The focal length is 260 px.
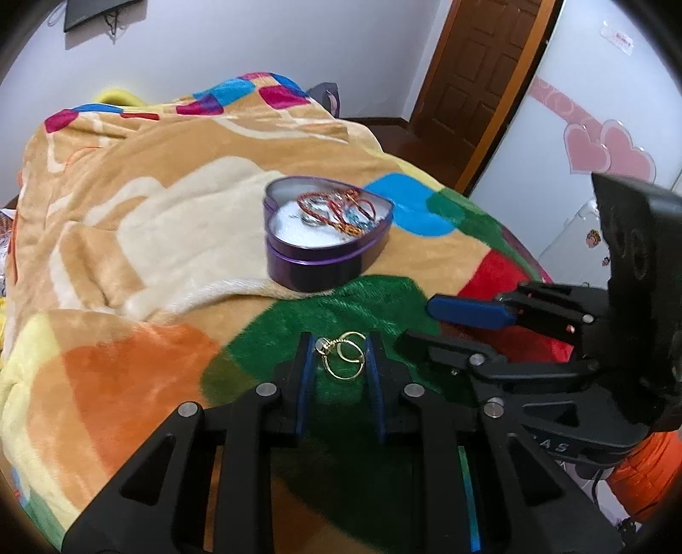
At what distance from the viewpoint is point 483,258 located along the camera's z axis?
21.1 centimetres

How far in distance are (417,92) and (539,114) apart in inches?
51.51

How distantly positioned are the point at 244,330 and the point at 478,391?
0.412ft

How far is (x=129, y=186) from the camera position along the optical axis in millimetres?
185

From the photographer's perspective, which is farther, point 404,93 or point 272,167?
point 404,93

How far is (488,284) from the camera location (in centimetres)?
19.1

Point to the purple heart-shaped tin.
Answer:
(326, 239)

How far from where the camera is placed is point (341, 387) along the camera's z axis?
5.17 inches

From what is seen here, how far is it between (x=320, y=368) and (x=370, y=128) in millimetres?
2049

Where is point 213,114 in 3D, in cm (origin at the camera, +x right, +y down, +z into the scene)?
(-31.0, -38.7, 49.3)

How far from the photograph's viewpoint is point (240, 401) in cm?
7.1

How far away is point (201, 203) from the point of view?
20.5 centimetres

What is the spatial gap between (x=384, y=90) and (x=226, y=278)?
201.5 cm

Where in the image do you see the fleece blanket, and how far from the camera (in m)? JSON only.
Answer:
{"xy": [141, 239], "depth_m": 0.165}

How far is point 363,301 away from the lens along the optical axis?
16.7 cm

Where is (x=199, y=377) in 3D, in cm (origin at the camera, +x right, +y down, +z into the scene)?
(-7.3, 5.3, 11.3)

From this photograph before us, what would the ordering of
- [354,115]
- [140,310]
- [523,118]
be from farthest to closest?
1. [354,115]
2. [523,118]
3. [140,310]

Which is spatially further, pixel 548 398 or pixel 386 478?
pixel 386 478

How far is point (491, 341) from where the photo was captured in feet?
0.528

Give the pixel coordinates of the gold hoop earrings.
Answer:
[343, 356]
